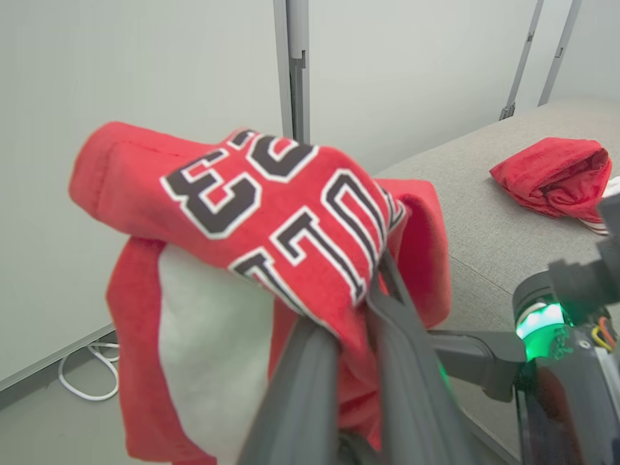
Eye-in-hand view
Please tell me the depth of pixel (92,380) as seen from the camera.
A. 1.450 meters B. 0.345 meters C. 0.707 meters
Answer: C
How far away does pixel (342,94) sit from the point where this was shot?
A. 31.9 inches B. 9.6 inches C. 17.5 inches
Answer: A
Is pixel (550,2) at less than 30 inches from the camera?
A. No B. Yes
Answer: A
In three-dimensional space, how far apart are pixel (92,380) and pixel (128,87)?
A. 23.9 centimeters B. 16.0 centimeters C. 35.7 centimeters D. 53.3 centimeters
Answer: D
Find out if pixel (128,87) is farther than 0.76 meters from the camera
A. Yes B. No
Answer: B
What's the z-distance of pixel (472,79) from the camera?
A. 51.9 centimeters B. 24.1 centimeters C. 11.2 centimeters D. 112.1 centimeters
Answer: D
